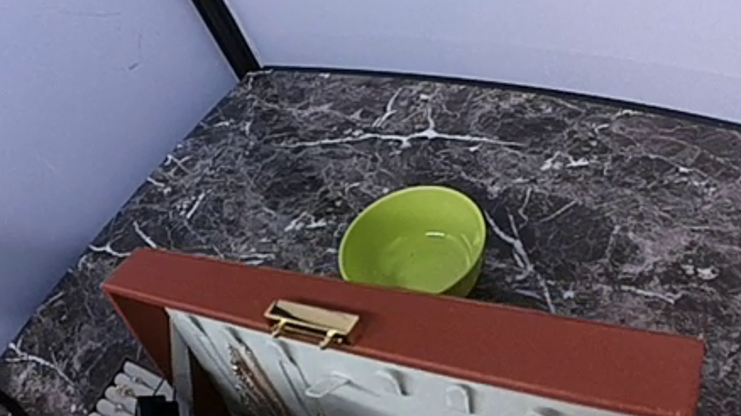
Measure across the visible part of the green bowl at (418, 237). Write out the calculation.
Actual size ≈ 10.5 cm
Opposite edges: (350, 227), (482, 247)
Size in pixels = √((482 - 350)² + (247 - 227)²) = 134 px
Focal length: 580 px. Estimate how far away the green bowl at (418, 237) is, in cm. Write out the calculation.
Depth = focal length · actual size / size in pixels = 580 · 10.5 / 134 = 45.4 cm
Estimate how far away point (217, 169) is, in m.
0.683
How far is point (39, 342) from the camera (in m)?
0.613
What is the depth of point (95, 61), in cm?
68.3
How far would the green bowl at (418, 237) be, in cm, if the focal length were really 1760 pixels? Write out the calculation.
Depth = focal length · actual size / size in pixels = 1760 · 10.5 / 134 = 137.9 cm
